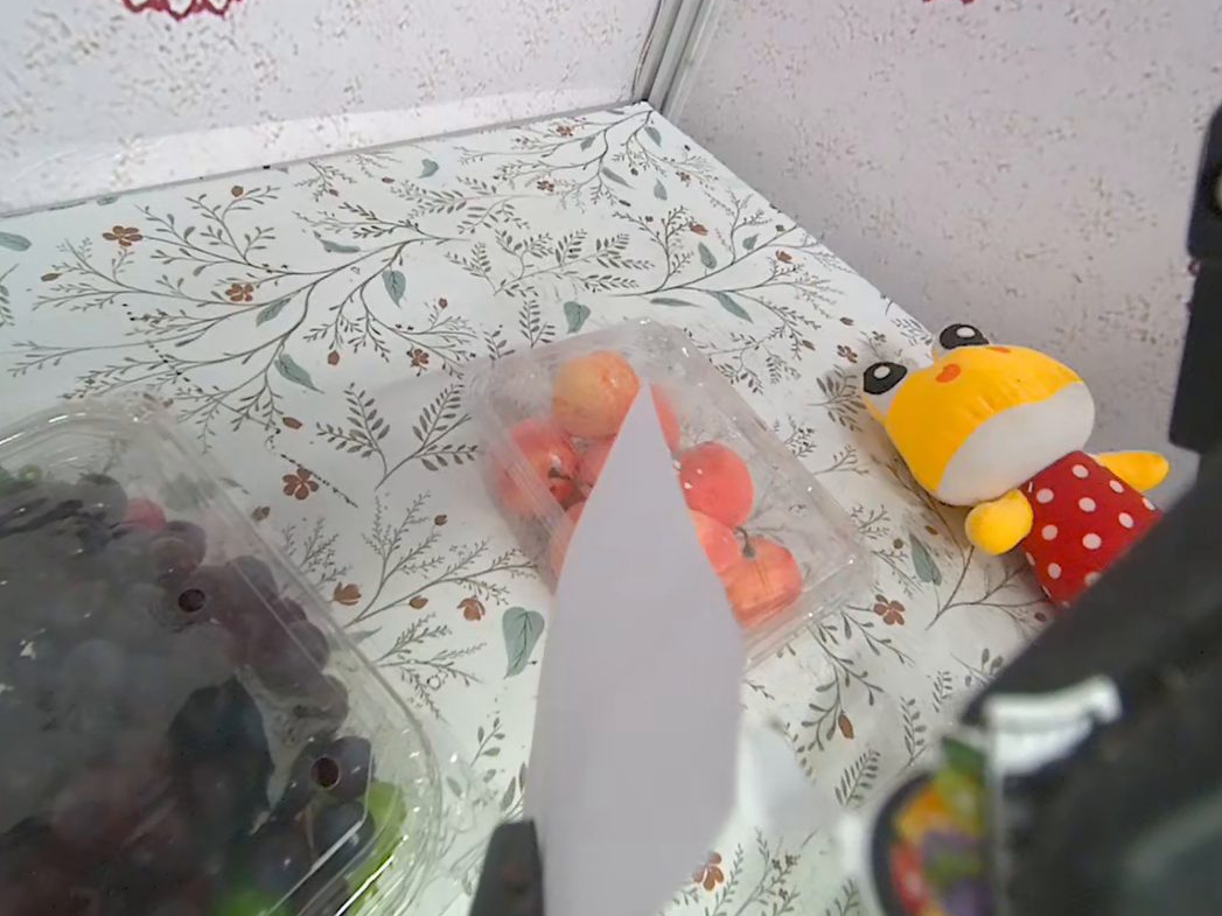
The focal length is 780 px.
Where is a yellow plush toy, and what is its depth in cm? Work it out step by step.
Location: (985, 415)
Opposite edges: (954, 504), (1077, 376)
Size in pixels = √((1077 − 954)² + (504 − 376)²) = 178 px
Real size ≈ 9.9 cm
Distance = focal length × real size / size in pixels = 780 × 9.9 / 178 = 43.4 cm
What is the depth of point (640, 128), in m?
0.70
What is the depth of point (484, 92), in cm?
66.1
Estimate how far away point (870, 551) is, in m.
0.41
